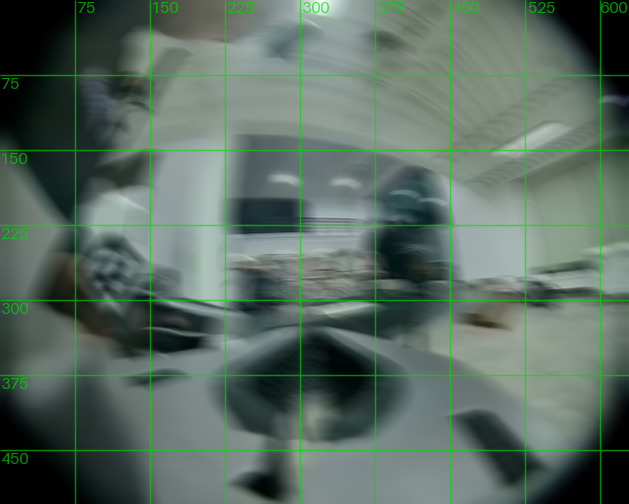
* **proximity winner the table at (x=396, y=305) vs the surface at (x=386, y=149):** the table at (x=396, y=305)
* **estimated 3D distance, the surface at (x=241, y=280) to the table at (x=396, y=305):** 3.16 meters
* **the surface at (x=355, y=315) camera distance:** 0.75 meters
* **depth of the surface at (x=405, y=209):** 5.31 meters
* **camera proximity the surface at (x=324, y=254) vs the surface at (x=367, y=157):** the surface at (x=367, y=157)
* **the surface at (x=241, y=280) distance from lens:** 3.12 meters
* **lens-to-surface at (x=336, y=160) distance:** 5.05 meters
